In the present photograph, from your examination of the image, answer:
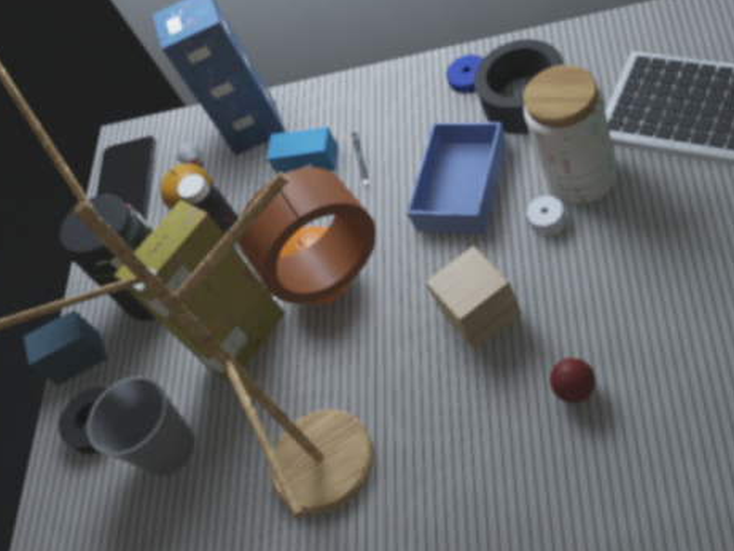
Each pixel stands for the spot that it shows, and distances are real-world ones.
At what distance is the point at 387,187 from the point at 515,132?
0.522 ft

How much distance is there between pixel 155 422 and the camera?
104.2 cm

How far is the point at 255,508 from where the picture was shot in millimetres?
966

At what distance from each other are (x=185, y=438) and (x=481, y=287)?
0.33 m

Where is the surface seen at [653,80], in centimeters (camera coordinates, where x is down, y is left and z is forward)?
(-21.8, -32.0, 106.5)

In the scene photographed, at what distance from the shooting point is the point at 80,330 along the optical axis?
1.10m

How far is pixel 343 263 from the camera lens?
31.72 inches

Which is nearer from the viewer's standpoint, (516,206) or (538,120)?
(538,120)

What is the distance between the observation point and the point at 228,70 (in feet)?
3.73

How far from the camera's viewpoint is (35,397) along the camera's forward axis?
7.582 ft

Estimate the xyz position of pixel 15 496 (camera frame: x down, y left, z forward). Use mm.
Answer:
(466, 741, 2180)

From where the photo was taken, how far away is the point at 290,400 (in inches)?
40.11

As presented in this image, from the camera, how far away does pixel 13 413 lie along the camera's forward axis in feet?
7.57

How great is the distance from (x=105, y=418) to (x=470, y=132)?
0.49 m

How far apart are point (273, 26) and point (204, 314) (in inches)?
26.37
